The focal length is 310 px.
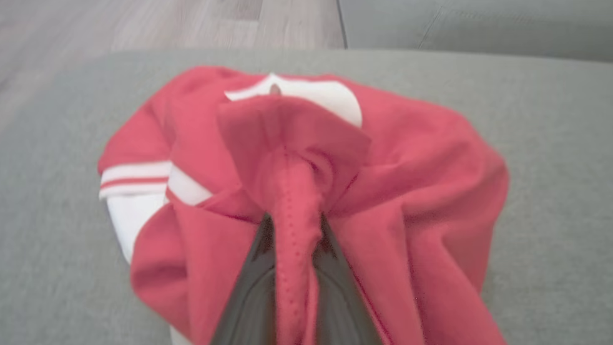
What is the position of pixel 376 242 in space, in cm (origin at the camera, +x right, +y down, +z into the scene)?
(2.2, 2.2, 9.4)

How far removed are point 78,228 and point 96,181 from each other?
0.094ft

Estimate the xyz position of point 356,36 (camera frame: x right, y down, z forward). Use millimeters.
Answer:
(108, -293, 677)

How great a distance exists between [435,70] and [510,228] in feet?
0.432

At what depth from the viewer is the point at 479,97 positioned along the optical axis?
209 mm

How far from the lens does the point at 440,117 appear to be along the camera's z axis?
115 mm

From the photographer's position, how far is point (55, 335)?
114 mm

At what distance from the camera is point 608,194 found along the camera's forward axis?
0.525 ft

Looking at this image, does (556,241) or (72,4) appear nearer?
(556,241)

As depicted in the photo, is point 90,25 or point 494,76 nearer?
point 494,76

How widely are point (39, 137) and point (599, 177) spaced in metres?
0.336

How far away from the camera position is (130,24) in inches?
37.04

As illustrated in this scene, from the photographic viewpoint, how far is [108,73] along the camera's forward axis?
0.232 metres

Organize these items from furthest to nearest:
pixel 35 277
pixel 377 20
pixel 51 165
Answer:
pixel 377 20 → pixel 51 165 → pixel 35 277

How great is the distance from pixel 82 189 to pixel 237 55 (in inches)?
5.89

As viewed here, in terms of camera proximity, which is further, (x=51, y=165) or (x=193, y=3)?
(x=193, y=3)

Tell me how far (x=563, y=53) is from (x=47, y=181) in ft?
2.005

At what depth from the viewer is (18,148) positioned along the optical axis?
18.3cm

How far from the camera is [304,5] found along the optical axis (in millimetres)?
1059

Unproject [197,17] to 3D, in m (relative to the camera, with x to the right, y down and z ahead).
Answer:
(-0.350, -0.499, 0.984)

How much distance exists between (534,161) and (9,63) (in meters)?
1.183

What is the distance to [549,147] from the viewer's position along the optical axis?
0.180 meters

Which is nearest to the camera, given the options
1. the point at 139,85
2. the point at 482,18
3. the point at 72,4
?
the point at 139,85
